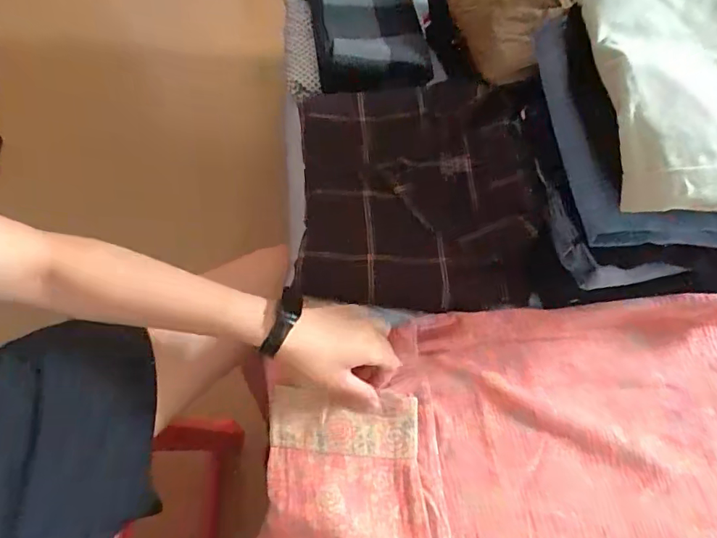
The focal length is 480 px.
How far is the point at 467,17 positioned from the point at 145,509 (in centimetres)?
66.6

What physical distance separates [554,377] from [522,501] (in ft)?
0.402

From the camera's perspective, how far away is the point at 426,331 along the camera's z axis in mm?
488

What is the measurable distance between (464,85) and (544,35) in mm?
108

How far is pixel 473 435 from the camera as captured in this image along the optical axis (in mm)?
468

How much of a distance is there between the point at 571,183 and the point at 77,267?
1.410 feet

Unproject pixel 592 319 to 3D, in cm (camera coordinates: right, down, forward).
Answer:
(25.0, 5.2, 50.6)

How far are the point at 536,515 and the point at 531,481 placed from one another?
0.027 m

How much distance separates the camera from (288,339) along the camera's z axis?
41.4 centimetres

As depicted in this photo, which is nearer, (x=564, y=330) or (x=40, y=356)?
(x=40, y=356)

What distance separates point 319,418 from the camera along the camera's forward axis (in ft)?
1.513

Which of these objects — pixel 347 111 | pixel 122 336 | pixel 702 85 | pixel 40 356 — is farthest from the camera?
pixel 347 111

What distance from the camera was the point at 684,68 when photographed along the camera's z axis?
15.20 inches

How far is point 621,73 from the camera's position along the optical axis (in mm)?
365

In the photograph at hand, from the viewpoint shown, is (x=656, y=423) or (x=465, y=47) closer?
(x=656, y=423)

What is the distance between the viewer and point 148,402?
19.33 inches

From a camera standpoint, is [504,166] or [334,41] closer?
[504,166]

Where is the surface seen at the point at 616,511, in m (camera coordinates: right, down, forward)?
(0.234, 0.218, 0.441)

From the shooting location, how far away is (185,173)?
217.4cm

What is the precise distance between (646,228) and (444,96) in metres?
0.312

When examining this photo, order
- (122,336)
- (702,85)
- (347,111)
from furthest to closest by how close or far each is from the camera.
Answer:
(347,111)
(122,336)
(702,85)

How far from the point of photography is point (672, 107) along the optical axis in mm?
354

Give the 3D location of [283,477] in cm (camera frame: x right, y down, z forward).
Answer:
(-6.5, 18.3, 43.8)
